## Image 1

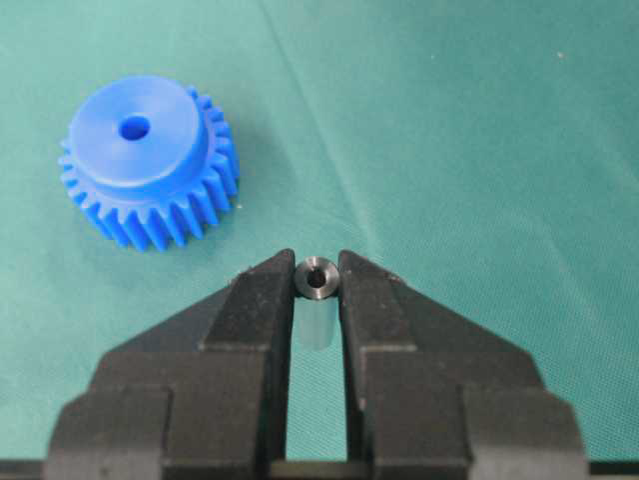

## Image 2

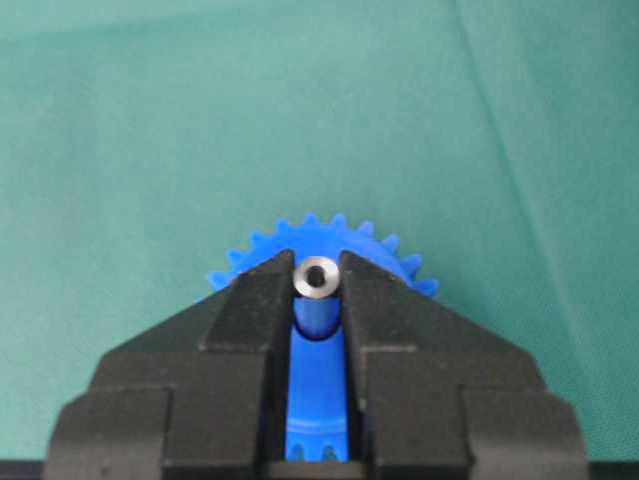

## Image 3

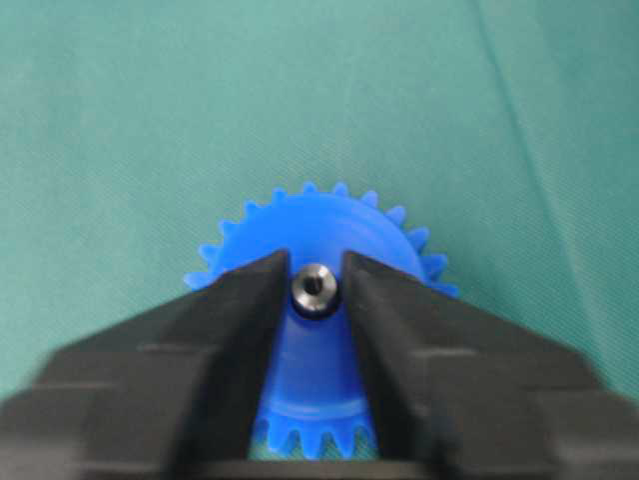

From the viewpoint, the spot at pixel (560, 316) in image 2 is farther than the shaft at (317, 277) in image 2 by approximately 8.1 centimetres.
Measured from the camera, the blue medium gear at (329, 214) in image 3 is 17.9 centimetres away.
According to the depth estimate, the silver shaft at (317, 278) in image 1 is 14.6 centimetres from the camera.
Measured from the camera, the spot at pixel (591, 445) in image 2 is 21.0 centimetres away.
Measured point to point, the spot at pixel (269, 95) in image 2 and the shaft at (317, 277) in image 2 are 14.2 centimetres apart.
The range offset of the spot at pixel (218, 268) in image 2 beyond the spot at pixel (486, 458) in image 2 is 16.1 centimetres.
